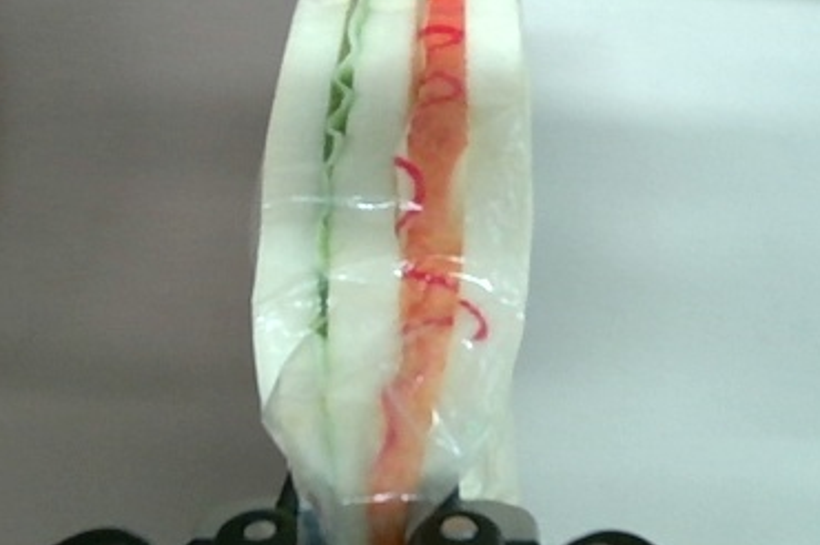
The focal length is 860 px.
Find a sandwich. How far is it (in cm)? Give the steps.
Location: (391, 255)
Opposite edges: (253, 326), (521, 326)
Size in pixels = 521 - 253 = 268 px
Actual size ≈ 4.3 cm
Distance from the camera = focal length * actual size / size in pixels = 860 * 4.3 / 268 = 13.8 cm
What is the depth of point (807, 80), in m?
0.327
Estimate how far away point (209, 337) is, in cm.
34.4
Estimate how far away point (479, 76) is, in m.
0.162
